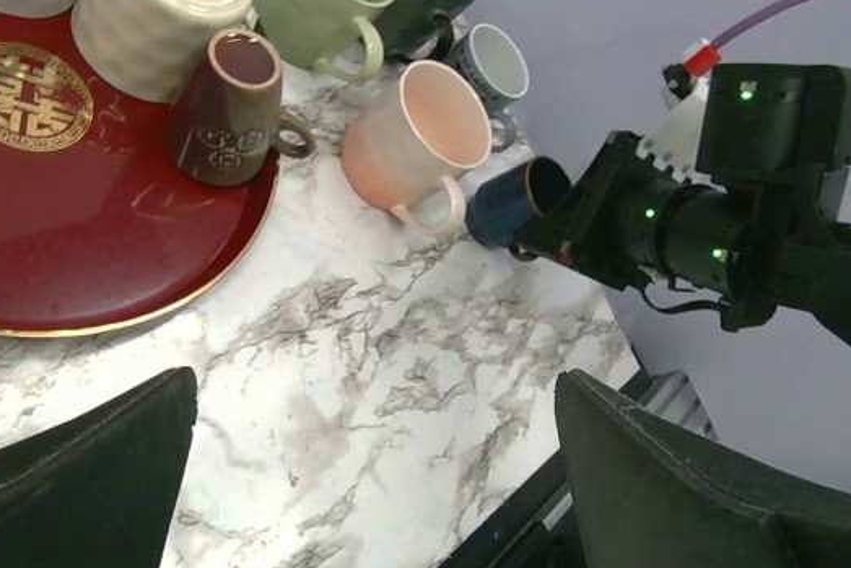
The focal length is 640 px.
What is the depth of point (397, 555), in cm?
43.0
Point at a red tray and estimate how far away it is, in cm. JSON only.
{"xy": [36, 215], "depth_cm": 35.1}
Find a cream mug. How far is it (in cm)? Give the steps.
Position in the image: (420, 155)
Opposite edges: (387, 209), (458, 74)
Span in pixels = sqrt((458 - 387)^2 + (209 - 74)^2) = 153 px
Real span ≈ 11.6 cm
Depth = focal length * real span / span in pixels = 640 * 11.6 / 153 = 48.5 cm
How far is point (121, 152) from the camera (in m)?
0.392
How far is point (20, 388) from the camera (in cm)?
32.5
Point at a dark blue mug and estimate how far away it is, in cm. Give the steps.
Position in the image: (529, 191)
Opposite edges: (472, 233), (558, 164)
Span in pixels = sqrt((558 - 472)^2 + (233 - 164)^2) = 110 px
Real span ≈ 9.5 cm
Depth = focal length * real span / span in pixels = 640 * 9.5 / 110 = 55.3 cm
